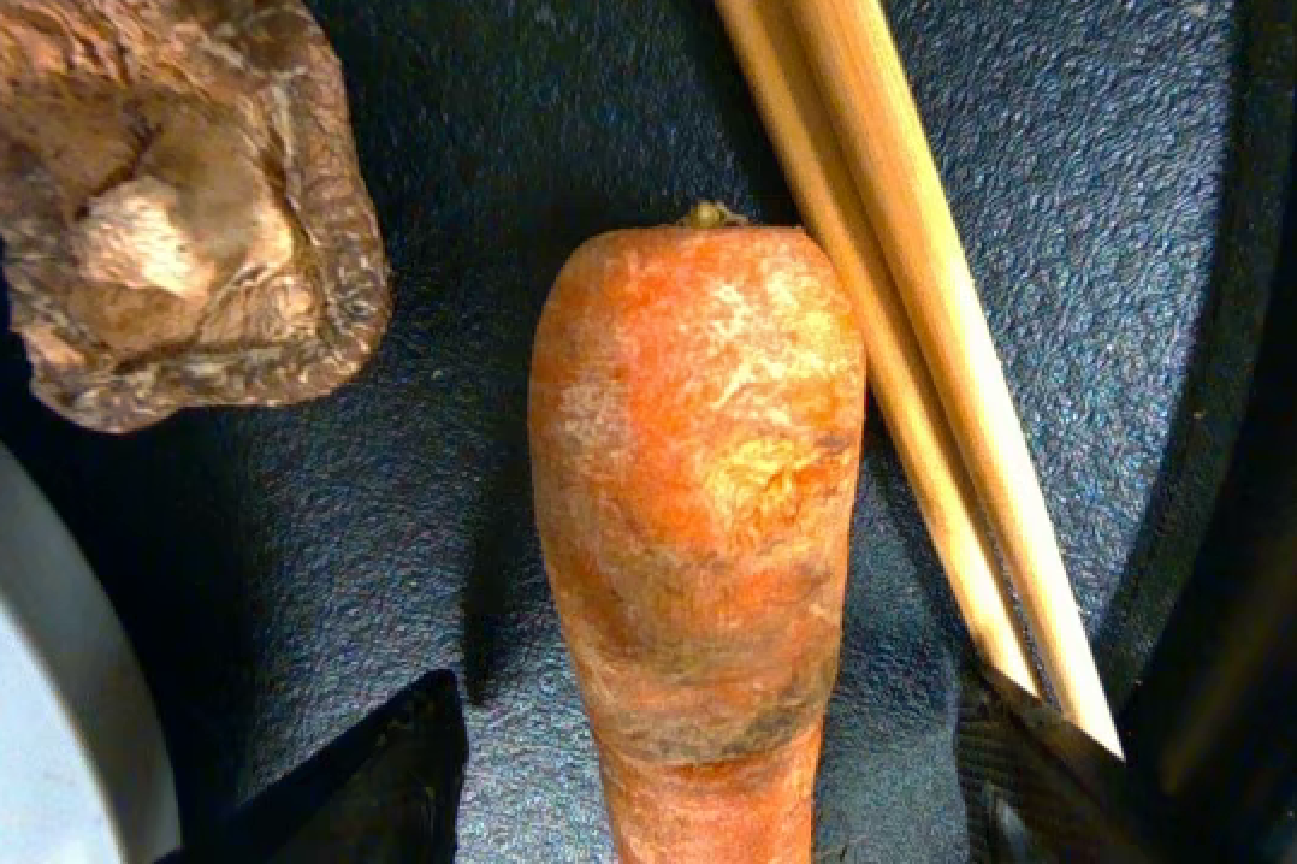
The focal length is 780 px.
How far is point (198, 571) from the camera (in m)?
0.098
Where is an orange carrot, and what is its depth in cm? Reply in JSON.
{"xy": [696, 398], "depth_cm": 6.0}
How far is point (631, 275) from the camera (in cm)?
6.2
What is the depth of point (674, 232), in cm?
6.4
